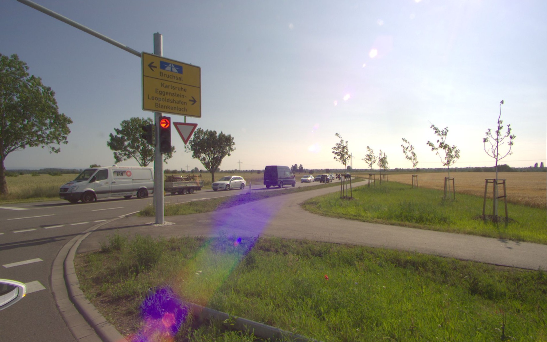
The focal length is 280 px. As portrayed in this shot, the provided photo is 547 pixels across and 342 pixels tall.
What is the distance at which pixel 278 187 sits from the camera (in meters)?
32.3

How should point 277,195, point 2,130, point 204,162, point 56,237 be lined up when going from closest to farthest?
point 56,237 → point 277,195 → point 2,130 → point 204,162

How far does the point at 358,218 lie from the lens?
11.5 meters

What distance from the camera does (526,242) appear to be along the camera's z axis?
812cm

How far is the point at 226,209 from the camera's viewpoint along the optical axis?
1441cm

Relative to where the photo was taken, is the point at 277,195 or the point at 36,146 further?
the point at 36,146

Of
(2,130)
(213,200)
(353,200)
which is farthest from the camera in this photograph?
(2,130)

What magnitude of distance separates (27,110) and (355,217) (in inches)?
1316

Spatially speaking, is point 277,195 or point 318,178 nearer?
point 277,195

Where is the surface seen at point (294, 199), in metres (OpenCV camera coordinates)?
(1.49, 1.66, 20.64)

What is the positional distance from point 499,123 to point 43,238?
17.4m

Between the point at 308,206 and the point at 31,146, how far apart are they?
33129mm

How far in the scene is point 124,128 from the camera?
36.2m

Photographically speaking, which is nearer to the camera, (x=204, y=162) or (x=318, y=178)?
(x=204, y=162)

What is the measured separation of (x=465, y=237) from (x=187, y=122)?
31.8 ft

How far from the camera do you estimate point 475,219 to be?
41.3 ft

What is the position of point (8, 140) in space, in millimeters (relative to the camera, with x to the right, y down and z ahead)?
(-23930, -3080, 25259)

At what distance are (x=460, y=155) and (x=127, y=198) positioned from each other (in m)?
25.1

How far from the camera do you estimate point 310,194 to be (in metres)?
25.7

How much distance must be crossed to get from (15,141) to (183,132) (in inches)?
1074

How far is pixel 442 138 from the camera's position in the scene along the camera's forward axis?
2168 cm

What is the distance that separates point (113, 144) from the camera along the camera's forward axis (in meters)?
35.5

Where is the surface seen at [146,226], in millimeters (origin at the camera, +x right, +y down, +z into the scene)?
(-3990, 1511, 8720)
